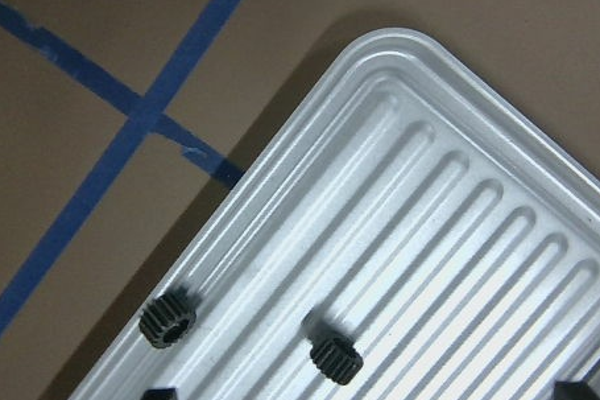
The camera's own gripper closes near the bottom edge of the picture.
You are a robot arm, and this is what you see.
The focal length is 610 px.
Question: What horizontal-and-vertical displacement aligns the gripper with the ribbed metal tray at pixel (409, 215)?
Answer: right 3 centimetres and up 3 centimetres

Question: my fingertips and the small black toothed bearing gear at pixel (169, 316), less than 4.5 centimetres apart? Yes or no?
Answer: no

